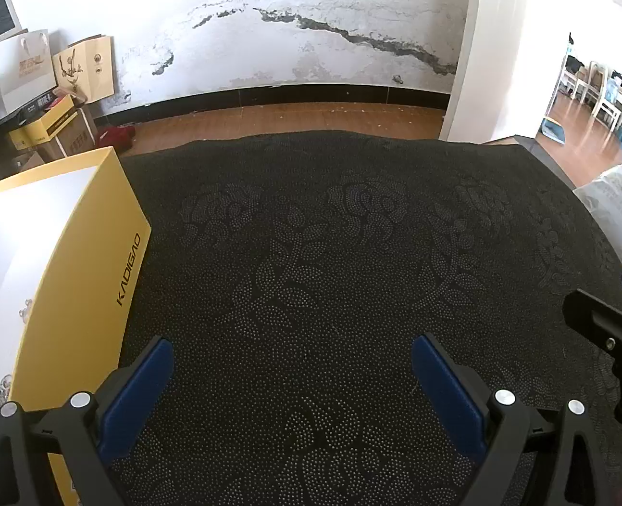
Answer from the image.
Of point (462, 165) and point (139, 476), the camera is farther from point (462, 165).
The range from the camera to point (461, 329) is 22.8 centimeters.
Comparing point (335, 66) with point (197, 46), the nearer to the camera is point (197, 46).
The distance between the lens and point (157, 65) is 113.2 centimeters.
